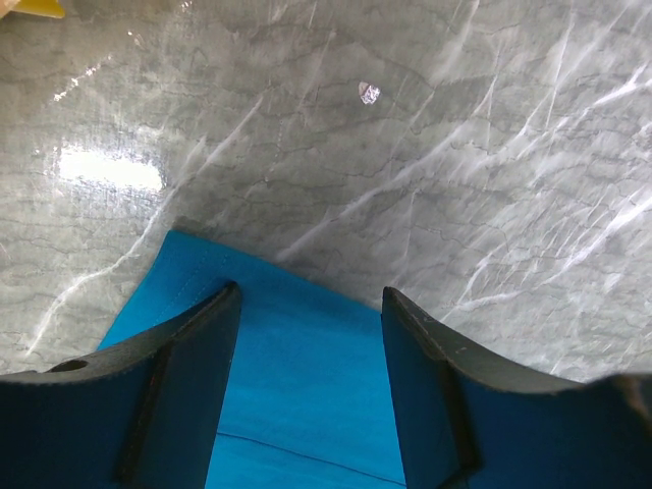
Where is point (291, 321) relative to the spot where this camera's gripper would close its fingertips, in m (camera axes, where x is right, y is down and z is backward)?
(-0.007, 0.013, -0.014)

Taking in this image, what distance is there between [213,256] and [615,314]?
0.19 metres

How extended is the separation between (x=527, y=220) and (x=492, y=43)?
0.07 metres

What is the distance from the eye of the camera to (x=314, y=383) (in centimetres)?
18.4

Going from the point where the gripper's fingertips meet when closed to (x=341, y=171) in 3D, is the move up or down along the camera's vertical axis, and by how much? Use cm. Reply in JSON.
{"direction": "up", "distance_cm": 4.4}

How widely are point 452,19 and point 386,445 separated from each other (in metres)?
0.20

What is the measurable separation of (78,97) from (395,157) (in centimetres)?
9.9

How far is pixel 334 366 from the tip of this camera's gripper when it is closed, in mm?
48

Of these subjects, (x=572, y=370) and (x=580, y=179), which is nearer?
(x=580, y=179)

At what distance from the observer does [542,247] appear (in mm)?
168

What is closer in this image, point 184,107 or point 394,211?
point 184,107

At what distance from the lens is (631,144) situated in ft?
0.50

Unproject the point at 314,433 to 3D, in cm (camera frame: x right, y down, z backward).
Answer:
(-0.5, 9.4, -20.1)

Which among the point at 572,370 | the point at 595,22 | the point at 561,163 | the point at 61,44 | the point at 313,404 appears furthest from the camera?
the point at 572,370

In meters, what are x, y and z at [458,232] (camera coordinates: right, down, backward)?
(0.053, -0.006, -0.157)

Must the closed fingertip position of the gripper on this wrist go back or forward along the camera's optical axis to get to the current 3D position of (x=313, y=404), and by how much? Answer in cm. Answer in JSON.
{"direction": "forward", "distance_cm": 4.1}

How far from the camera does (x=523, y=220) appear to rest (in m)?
0.16

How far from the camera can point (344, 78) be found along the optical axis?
123 mm

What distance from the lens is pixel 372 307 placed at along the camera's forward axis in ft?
0.55

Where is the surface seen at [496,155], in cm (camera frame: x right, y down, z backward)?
(6.2, -3.3, -14.4)

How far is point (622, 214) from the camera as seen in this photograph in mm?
167

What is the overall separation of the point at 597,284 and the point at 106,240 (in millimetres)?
208

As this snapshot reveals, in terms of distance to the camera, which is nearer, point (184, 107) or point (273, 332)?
point (184, 107)

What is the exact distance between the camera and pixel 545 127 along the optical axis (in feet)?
0.47

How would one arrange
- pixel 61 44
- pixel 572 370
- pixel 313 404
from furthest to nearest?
pixel 572 370, pixel 313 404, pixel 61 44

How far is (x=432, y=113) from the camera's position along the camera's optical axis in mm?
133

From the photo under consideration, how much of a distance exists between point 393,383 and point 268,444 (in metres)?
0.11
